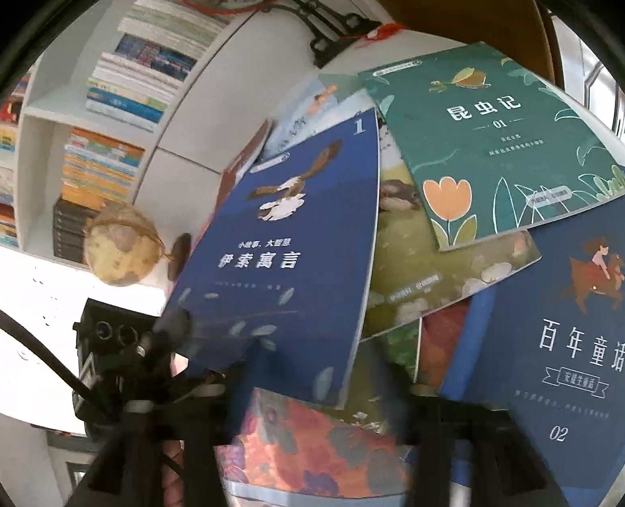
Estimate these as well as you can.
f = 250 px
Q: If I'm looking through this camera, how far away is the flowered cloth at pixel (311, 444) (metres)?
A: 0.162 meters.
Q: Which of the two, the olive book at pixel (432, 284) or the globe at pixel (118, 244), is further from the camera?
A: The globe.
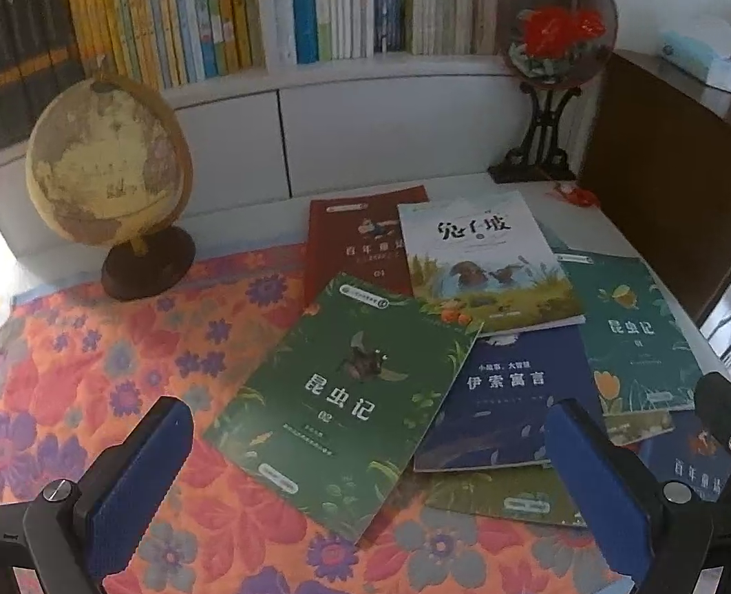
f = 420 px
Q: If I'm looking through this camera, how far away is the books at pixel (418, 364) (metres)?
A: 0.366 meters.
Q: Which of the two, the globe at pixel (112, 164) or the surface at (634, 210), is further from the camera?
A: The surface at (634, 210).
